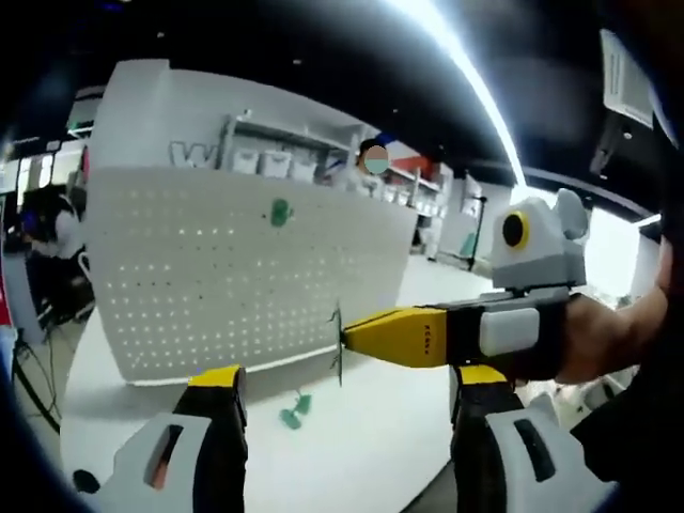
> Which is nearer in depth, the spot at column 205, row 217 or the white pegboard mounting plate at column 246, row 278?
the spot at column 205, row 217
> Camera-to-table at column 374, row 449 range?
approximately 27.5 cm
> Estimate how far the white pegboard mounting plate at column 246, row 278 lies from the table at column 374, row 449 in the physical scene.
approximately 35.6 cm
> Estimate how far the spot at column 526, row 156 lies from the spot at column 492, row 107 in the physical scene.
approximately 214.2 cm
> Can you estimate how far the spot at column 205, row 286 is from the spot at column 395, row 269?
approximately 47.5 cm
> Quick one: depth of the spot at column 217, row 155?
approximately 215.7 cm
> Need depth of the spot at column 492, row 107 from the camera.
approximately 173.8 cm
